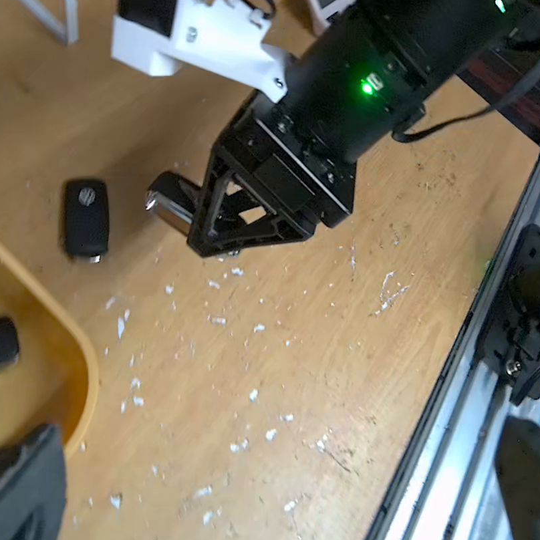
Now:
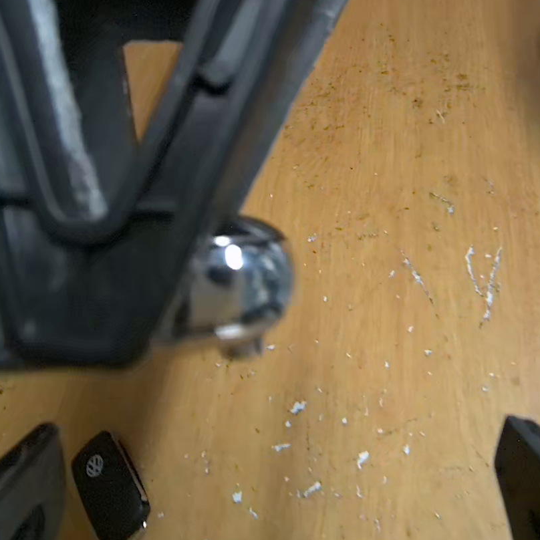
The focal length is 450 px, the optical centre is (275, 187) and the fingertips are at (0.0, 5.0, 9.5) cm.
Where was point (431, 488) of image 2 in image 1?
[288, 371]
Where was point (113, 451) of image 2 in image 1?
[103, 199]
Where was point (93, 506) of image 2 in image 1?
[68, 221]
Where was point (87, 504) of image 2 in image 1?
[65, 215]
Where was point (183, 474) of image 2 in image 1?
[140, 251]
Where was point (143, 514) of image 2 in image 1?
[99, 251]
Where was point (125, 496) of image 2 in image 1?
[94, 232]
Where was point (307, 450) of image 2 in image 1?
[228, 298]
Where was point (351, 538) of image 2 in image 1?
[227, 361]
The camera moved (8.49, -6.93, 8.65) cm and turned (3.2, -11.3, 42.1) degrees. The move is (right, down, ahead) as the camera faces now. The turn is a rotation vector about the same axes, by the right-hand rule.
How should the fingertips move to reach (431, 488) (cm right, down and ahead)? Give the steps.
Match in image 1: (288, 371)
Lens distortion: small
With the camera's turn undone = (288, 371) rotated by (-3.2, 11.3, -42.1) degrees = (513, 316)
Disparity in y = 316 − 488 = -172 px
Pixels from centre = 316 − 187 = 129 px
Depth = (focal length × move down − pixels from centre × move ahead) ÷ disparity = (450 × (-6.93) − 129 × 8.65) ÷ (-172) = (-3118.5 − 1115.85) ÷ (-172) = -4234.35 ÷ (-172) = 24.6 cm
Right of the camera ≈ 8.5 cm
Down from the camera ≈ 15.4 cm
Offset = (right, down, depth) − fingertips = (8.5, 15.4, 24.6) − (0.0, 5.0, 9.5) = (8.5, 10.4, 15.1) cm
Would the fingertips close on that exact spot? no
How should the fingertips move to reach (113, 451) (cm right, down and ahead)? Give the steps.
Match in image 1: (103, 199)
Lens distortion: small, but non-square pixels can throw off triangulation
Depth ≈ 29.5 cm
Right of the camera ≈ -10.7 cm
Down from the camera ≈ 16.2 cm
Offset = (right, down, depth) − fingertips = (-10.7, 16.2, 29.5) − (0.0, 5.0, 9.5) = (-10.7, 11.2, 20.0) cm
Would the fingertips close on that exact spot? no
